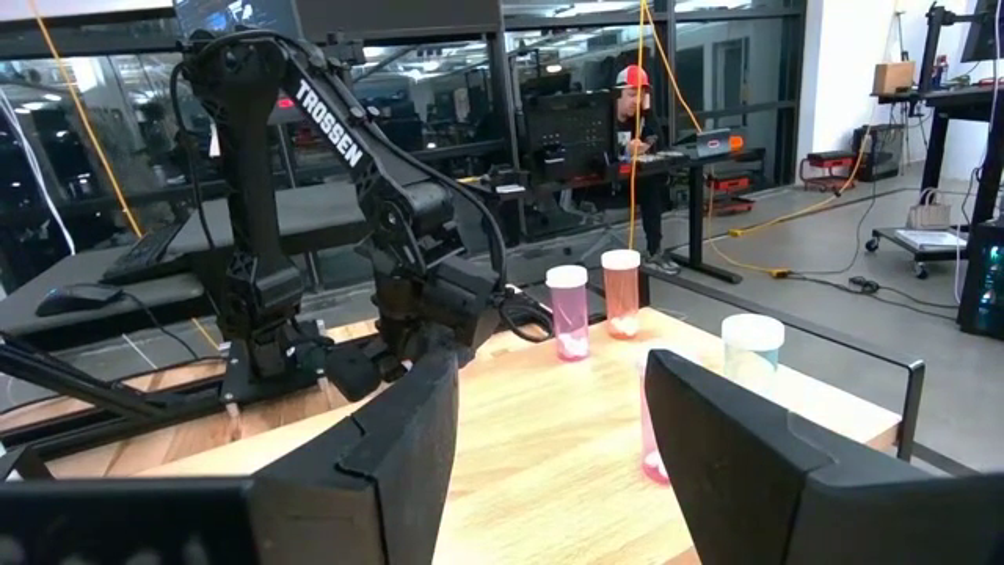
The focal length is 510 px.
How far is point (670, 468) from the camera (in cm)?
9.3
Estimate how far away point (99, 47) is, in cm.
274.6
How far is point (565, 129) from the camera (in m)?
2.321
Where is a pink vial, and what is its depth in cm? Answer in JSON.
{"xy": [567, 277], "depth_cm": 33.9}
